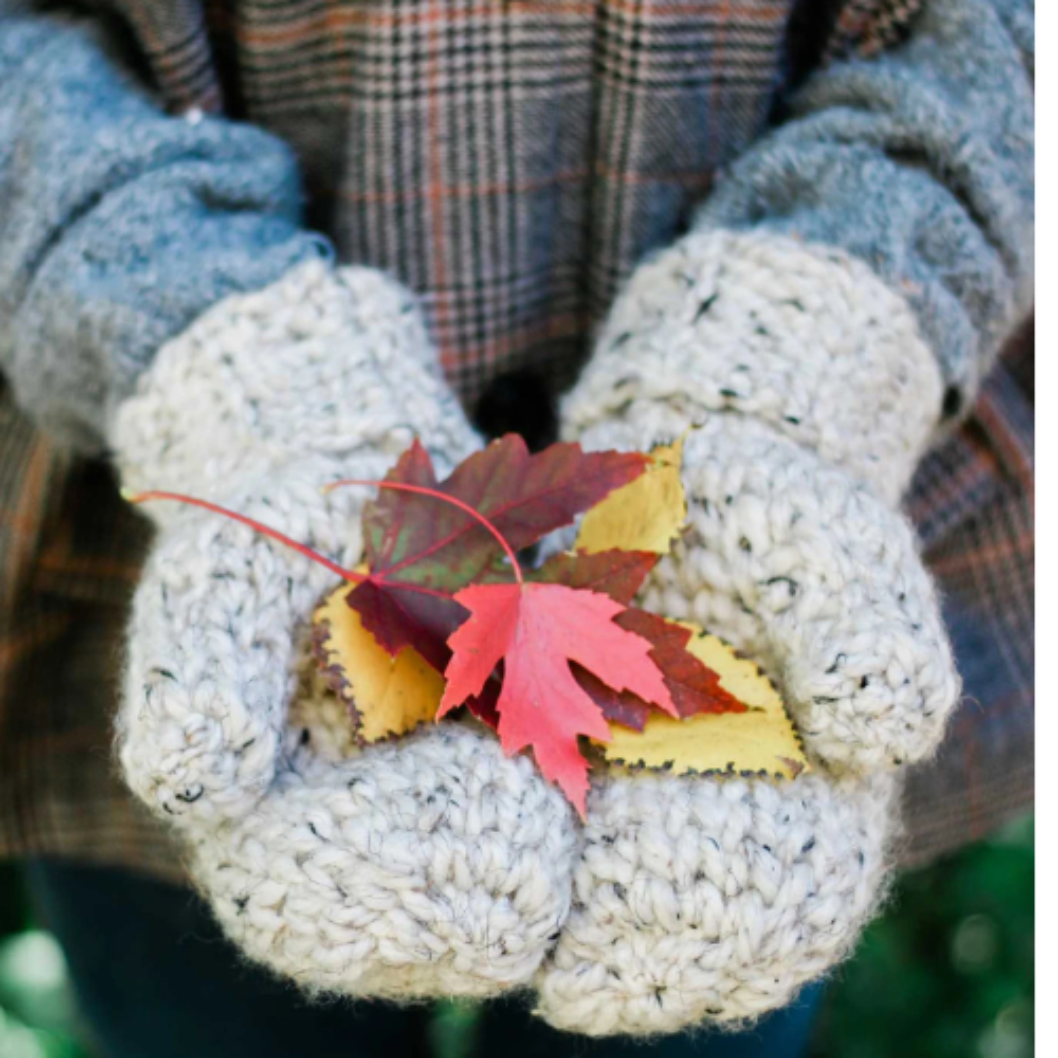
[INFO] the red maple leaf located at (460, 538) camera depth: 18 in
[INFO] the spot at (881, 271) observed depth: 20 in
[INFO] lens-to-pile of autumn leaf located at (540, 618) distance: 17 in
